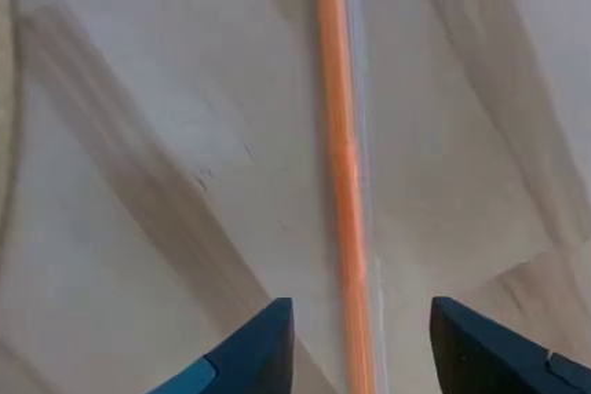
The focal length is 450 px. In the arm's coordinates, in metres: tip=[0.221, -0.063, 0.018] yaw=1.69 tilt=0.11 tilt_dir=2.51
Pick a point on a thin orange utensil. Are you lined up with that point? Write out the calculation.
Thin orange utensil: pixel (345, 234)
Spot straight below the gripper: (355, 278)
Offset right in the image ≈ -0.003 m
Offset up in the image ≈ 0.014 m
Image right, in the arm's axes = (cos(yaw), sin(yaw)) = (cos(1.69), sin(1.69)) = (-0.119, 0.993)
Image up, in the arm's axes = (-sin(yaw), cos(yaw)) = (-0.993, -0.119)
Move = offset right × image right + offset up × image up = -0.003 × (-0.119, 0.993) + 0.014 × (-0.993, -0.119) = (-0.014, -0.005) m
Target = tip + move = (0.221, -0.063) + (-0.014, -0.005) = (0.207, -0.068) m
Length of the move = √((-0.014)² + (-0.005)²) = 0.015 m
Lined up (within 0.02 m)? 0.015 < 0.02, so yes
